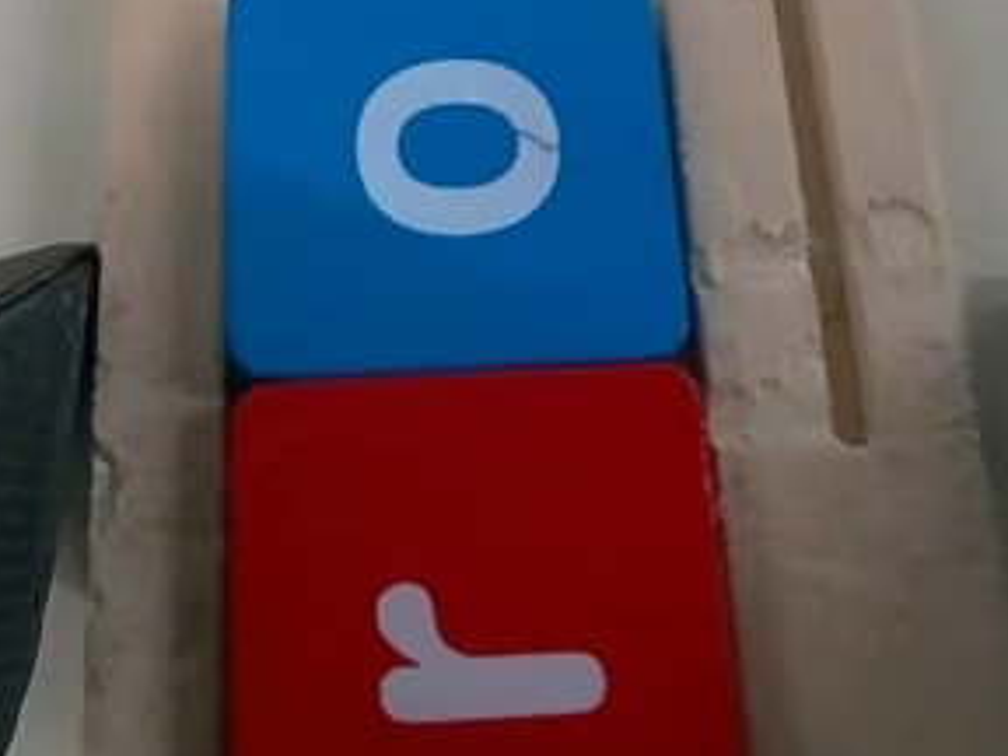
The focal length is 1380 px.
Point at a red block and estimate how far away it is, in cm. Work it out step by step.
Pixel: (481, 614)
Opposite edges: (230, 641), (730, 617)
Apparent span = sqrt((730 - 230)**2 + (641 - 617)**2) = 501 px
Physical span ~ 3.1 cm
Distance = focal length * physical span / apparent span = 1380 * 3.1 / 501 = 8.5 cm
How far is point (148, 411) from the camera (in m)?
0.095
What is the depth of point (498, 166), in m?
0.095
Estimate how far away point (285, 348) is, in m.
0.091
